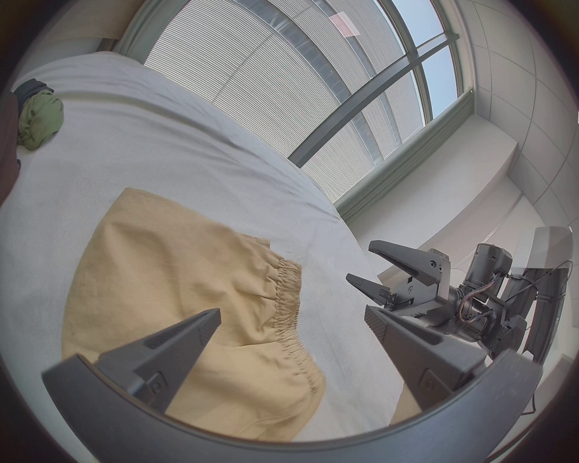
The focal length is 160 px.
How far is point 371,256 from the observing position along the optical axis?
5.634 feet

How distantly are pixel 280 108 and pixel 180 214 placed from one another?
1.237 metres

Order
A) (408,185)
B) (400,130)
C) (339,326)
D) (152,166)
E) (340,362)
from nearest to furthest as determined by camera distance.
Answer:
(152,166) → (340,362) → (339,326) → (400,130) → (408,185)

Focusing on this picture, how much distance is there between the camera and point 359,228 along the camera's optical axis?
73.95 inches

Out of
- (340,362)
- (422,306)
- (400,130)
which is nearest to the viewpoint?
(422,306)

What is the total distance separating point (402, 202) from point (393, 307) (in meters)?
1.912

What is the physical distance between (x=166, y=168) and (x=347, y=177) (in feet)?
5.452

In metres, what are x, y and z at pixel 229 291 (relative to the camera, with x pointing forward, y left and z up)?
(0.141, 0.059, -0.058)

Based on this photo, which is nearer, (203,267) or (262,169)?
(203,267)

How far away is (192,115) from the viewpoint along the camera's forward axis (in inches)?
15.56

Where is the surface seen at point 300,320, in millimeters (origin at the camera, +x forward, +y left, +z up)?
(225, -17, -140)

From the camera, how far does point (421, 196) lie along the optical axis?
1.457 metres

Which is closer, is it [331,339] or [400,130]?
[331,339]

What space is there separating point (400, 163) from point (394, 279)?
159.7 cm

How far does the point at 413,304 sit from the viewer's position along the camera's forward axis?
14.0 cm

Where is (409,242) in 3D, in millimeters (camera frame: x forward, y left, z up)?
(1468, -1332, -116)

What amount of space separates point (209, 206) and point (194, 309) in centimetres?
17.5

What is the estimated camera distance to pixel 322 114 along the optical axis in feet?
3.608

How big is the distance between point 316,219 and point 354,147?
1.151 metres

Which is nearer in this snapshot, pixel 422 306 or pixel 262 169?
pixel 422 306

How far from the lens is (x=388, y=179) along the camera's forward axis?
156.2 cm

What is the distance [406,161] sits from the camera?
4.697 feet

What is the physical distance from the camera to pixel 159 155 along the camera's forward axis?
0.685ft
